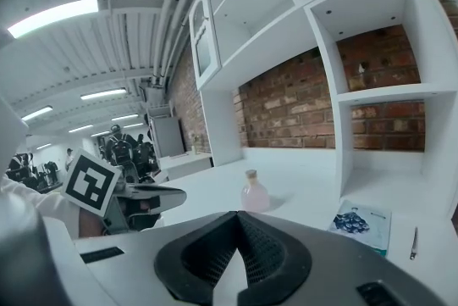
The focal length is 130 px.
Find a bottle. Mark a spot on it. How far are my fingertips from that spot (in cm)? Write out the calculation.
Where the fingertips would meet: pixel (233, 207), depth ~ 10.7 cm
Bottle: pixel (255, 197), depth ~ 30.9 cm
Ahead = object depth - fingertip depth = 30.9 - 10.7 = 20.2 cm
Right of the fingertips ~ 4.1 cm
Down from the fingertips ~ 7.3 cm
Straight-line distance = sqrt(ahead**2 + right**2 + down**2) = sqrt(20.2**2 + 4.1**2 + 7.3**2) = 21.9 cm
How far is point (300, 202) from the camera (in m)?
0.30
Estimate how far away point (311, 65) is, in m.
0.49
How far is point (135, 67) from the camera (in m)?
2.24
